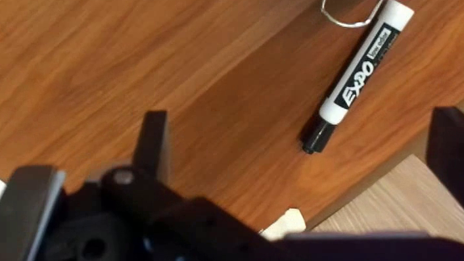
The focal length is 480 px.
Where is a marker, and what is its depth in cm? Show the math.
Location: (396, 14)
Endpoints: (306, 152), (402, 4)
Size in pixels = √((402 - 306)² + (152 - 4)²) = 176 px
True size ≈ 12.1 cm
Depth = focal length × true size / size in pixels = 480 × 12.1 / 176 = 33.0 cm
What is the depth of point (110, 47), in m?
0.296
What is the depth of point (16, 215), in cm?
9.7
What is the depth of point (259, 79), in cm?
32.6
